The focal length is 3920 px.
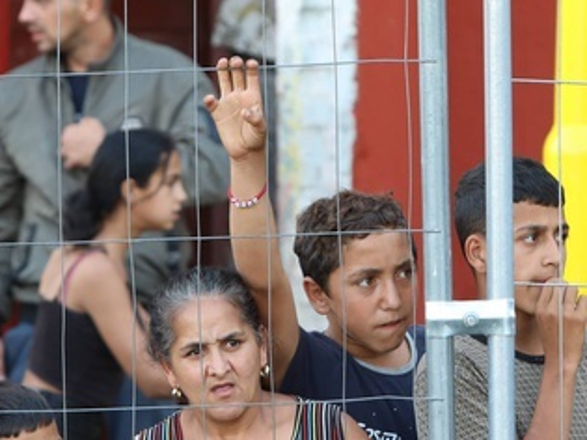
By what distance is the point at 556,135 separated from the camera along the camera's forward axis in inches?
343

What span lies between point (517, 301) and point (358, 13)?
206 inches

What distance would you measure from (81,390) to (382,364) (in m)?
2.14

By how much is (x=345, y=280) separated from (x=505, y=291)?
1.32 metres

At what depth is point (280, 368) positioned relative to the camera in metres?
8.41

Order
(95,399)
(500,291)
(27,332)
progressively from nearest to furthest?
(500,291)
(95,399)
(27,332)

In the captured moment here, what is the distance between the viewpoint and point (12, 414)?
326 inches

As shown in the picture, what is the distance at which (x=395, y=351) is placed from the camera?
8.76 meters

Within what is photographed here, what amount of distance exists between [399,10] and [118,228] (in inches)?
75.4

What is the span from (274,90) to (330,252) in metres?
4.86

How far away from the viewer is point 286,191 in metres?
13.1

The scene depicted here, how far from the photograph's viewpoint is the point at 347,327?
8616 millimetres

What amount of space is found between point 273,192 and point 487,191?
5.97 m

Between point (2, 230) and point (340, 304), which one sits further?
point (2, 230)

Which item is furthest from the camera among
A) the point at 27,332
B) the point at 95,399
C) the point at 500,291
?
the point at 27,332

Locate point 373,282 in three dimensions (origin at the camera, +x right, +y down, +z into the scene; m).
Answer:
(0.17, 0.13, 8.47)

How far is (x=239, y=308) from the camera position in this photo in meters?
7.99

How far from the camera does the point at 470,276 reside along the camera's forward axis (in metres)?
12.0

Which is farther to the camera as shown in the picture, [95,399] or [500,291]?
[95,399]

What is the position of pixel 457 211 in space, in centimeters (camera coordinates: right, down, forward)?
(35, -2, 833)

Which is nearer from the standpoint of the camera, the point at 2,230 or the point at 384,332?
the point at 384,332

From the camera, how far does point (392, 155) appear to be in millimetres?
12745

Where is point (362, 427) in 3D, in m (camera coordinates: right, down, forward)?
(0.14, 0.43, 8.12)
